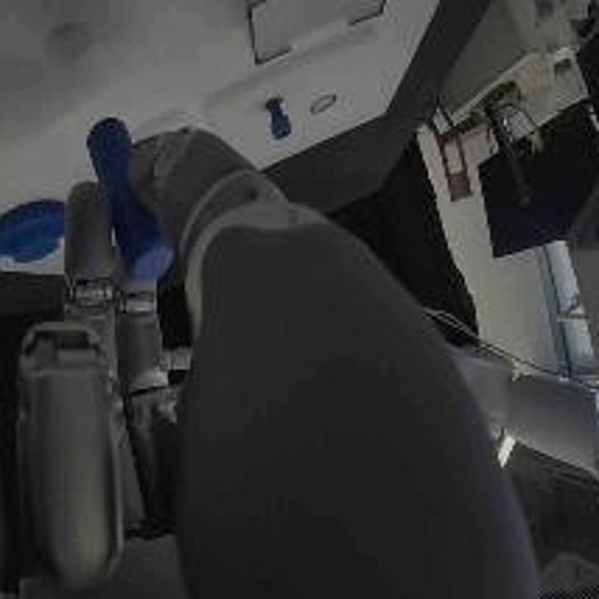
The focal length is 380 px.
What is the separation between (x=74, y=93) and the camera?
137 millimetres

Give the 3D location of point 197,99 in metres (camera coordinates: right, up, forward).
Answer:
(-0.056, 0.094, 0.201)

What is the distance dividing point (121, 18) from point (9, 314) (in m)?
0.449

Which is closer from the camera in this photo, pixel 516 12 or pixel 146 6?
pixel 146 6

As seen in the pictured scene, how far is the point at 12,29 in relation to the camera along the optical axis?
8.4 centimetres

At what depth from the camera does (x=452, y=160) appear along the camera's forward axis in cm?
294.8

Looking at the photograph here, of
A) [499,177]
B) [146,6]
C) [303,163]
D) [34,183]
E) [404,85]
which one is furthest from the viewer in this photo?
[499,177]

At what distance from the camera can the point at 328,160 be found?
442mm

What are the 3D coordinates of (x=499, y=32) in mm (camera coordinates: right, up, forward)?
(697, 696, 1083)

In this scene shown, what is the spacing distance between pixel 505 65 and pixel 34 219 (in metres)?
1.398

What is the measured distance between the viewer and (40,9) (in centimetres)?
8.5

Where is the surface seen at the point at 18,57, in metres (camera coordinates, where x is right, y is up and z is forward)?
(-0.092, 0.069, 0.094)

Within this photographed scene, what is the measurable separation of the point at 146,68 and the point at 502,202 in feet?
5.334

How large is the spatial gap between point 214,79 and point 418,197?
5.617ft

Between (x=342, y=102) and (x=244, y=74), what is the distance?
114 mm

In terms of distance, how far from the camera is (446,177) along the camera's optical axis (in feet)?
9.523

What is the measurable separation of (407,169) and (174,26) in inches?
67.34

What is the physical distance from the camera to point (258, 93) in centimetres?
21.4

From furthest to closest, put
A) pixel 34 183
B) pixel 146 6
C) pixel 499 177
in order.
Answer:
pixel 499 177 > pixel 34 183 > pixel 146 6

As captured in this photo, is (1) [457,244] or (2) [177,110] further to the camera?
(1) [457,244]

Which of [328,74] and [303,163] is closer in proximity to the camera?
[328,74]

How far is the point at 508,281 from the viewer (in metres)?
3.309

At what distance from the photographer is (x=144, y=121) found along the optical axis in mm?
193
